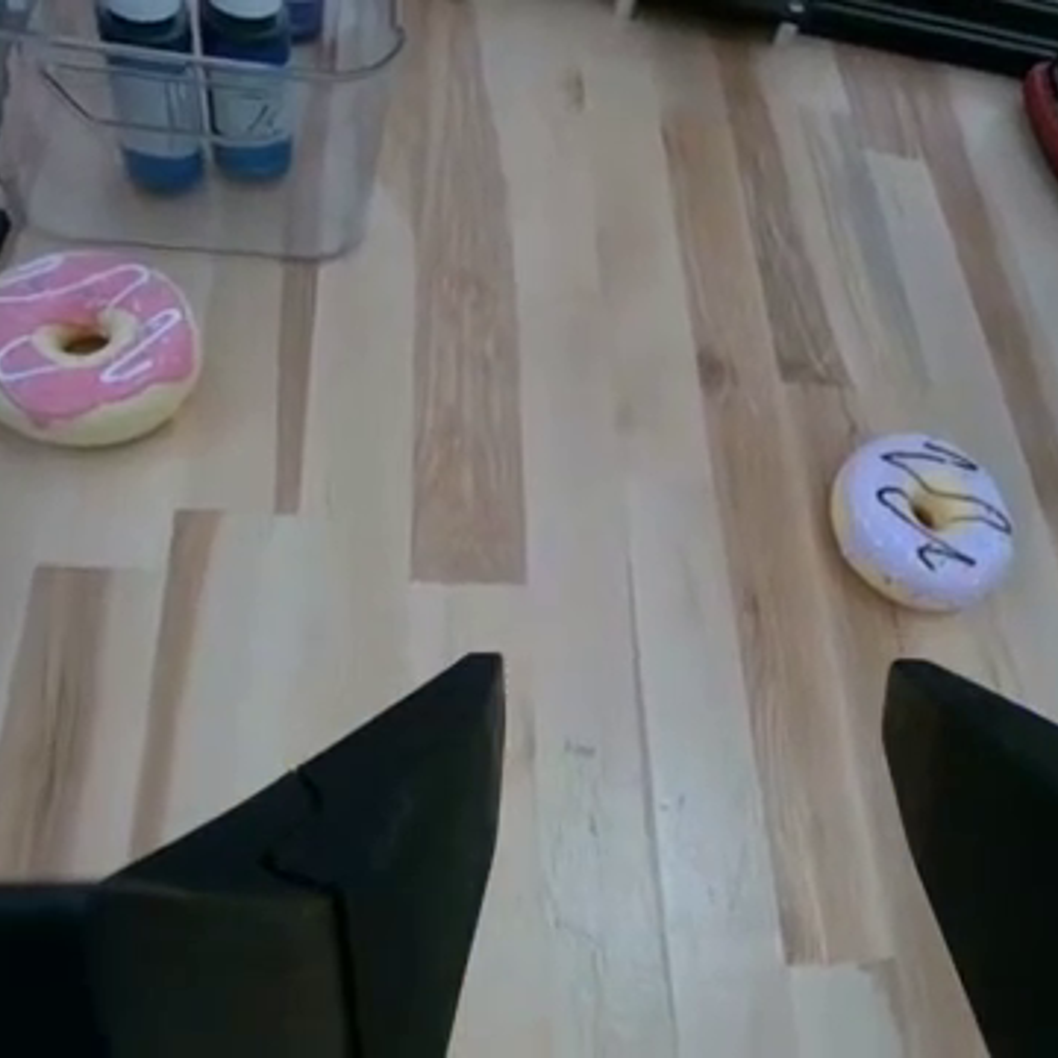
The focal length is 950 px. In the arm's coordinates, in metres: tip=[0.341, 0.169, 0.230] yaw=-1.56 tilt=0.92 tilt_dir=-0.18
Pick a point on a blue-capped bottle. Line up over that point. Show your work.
Blue-capped bottle: pixel (265, 136)
Going straight down, the gripper lands at: (463, 959)
Error right in the picture ≈ -0.107 m
Error up in the picture ≈ 0.279 m
Picture right, in the arm's axes = (cos(yaw), sin(yaw)) = (cos(-1.56), sin(-1.56)) = (0.011, -1.000)
Picture up, in the arm's axes = (-sin(yaw), cos(yaw)) = (1.000, 0.011)
Move = error right × picture right + error up × picture up = -0.107 × (0.011, -1.000) + 0.279 × (1.000, 0.011) = (0.278, 0.110) m
New position = tip + move = (0.341, 0.169) + (0.278, 0.110) = (0.619, 0.279) m
Distance to move = √(0.278² + 0.110²) = 0.299 m
Lined up to begin with (within 0.02 m)? 0.299 ≥ 0.02, so no
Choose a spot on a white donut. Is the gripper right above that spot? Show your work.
White donut: pixel (918, 512)
Going straight down, the gripper lands at: (463, 959)
Error right in the picture ≈ 0.188 m
Error up in the picture ≈ 0.190 m
Picture right, in the arm's axes = (cos(yaw), sin(yaw)) = (cos(-1.56), sin(-1.56)) = (0.011, -1.000)
Picture up, in the arm's axes = (-sin(yaw), cos(yaw)) = (1.000, 0.011)
Move = error right × picture right + error up × picture up = 0.188 × (0.011, -1.000) + 0.190 × (1.000, 0.011) = (0.192, -0.186) m
New position = tip + move = (0.341, 0.169) + (0.192, -0.186) = (0.533, -0.017) m
Distance to move = √(0.192² + (-0.186)²) = 0.267 m
Lined up (within 0.02 m)? 0.267 ≥ 0.02, so no
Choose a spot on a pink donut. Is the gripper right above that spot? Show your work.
Pink donut: pixel (83, 357)
Going straight down, the gripper lands at: (463, 959)
Error right in the picture ≈ -0.161 m
Error up in the picture ≈ 0.198 m
Picture right, in the arm's axes = (cos(yaw), sin(yaw)) = (cos(-1.56), sin(-1.56)) = (0.011, -1.000)
Picture up, in the arm's axes = (-sin(yaw), cos(yaw)) = (1.000, 0.011)
Move = error right × picture right + error up × picture up = -0.161 × (0.011, -1.000) + 0.198 × (1.000, 0.011) = (0.196, 0.163) m
New position = tip + move = (0.341, 0.169) + (0.196, 0.163) = (0.537, 0.332) m
Distance to move = √(0.196² + 0.163²) = 0.255 m
Lined up (within 0.02 m)? 0.255 ≥ 0.02, so no
